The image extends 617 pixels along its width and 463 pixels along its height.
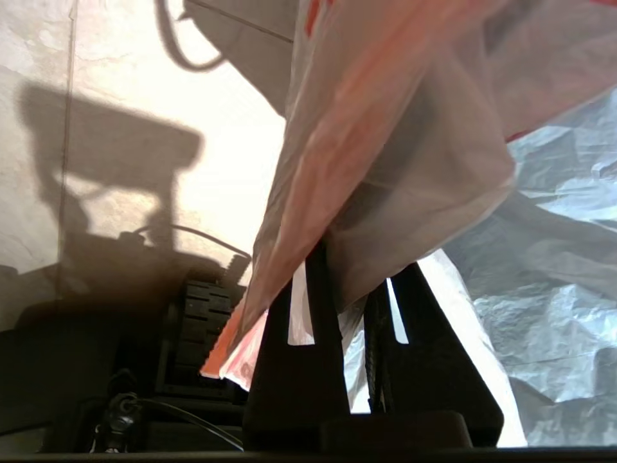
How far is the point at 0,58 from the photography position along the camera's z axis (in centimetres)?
31.6

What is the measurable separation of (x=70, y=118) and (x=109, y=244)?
0.513ft

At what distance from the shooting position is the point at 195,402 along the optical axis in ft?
1.26

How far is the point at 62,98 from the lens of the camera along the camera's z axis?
1.126 feet

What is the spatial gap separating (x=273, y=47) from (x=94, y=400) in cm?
33.3

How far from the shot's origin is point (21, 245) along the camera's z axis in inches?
17.77

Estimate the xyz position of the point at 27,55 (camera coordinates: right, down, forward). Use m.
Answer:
(-0.216, -0.135, 0.317)

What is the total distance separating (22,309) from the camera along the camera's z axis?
1.711ft

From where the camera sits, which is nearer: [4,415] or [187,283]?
[4,415]

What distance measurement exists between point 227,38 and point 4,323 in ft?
1.59

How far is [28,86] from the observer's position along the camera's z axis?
333 mm

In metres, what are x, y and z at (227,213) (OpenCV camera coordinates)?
(-0.088, -0.019, 0.453)

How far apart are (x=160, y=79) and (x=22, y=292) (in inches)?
13.48

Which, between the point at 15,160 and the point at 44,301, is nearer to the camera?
the point at 15,160

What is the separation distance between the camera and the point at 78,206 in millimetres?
423

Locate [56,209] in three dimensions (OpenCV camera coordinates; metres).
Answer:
(-0.260, -0.023, 0.422)

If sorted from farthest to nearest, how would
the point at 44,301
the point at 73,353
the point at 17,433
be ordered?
the point at 44,301
the point at 73,353
the point at 17,433

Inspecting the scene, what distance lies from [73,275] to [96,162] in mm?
176

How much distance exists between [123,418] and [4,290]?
0.930ft

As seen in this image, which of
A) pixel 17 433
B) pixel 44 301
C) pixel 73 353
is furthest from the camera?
pixel 44 301

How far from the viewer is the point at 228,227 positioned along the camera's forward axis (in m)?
0.47

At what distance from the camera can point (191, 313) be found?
17.69 inches
